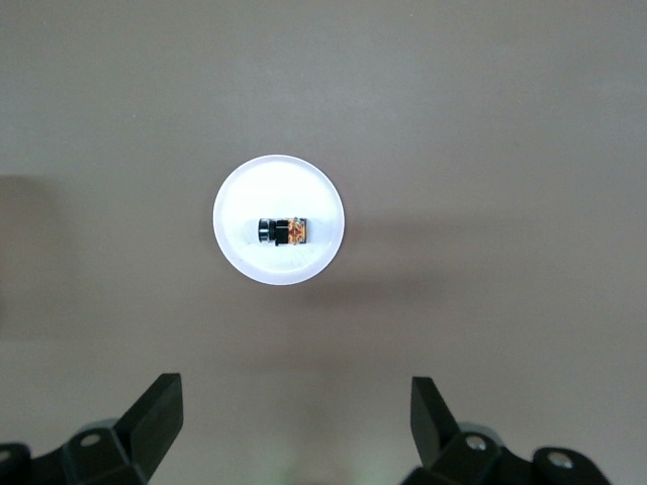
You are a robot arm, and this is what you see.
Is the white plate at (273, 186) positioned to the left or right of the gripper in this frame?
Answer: Left, I think.
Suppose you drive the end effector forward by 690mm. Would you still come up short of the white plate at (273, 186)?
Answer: No.
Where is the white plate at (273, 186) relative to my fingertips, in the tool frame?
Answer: Move the gripper 60mm left, 95mm up and 406mm forward.
